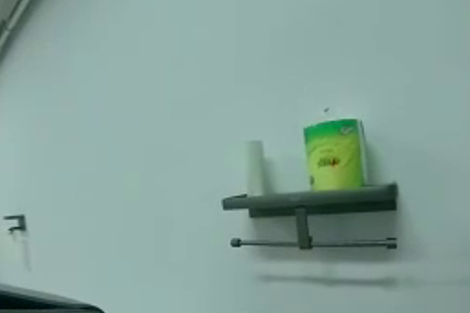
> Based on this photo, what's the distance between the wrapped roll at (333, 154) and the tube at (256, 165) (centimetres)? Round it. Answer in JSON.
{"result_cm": 15}
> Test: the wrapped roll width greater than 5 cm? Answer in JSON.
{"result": true}
